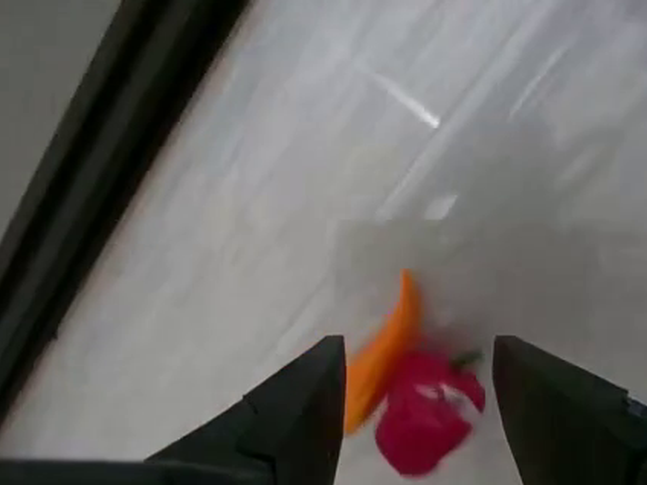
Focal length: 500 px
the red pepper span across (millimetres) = 23
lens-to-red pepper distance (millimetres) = 128
